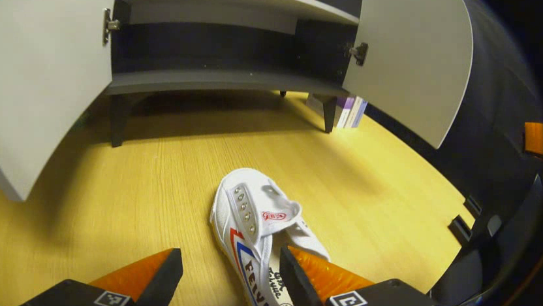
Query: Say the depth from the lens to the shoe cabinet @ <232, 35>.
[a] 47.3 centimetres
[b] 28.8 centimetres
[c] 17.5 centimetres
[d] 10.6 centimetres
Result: [a]
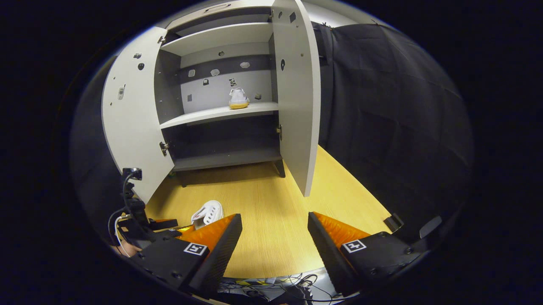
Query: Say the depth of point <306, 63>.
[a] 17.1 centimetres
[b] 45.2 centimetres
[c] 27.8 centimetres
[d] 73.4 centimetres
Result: [a]
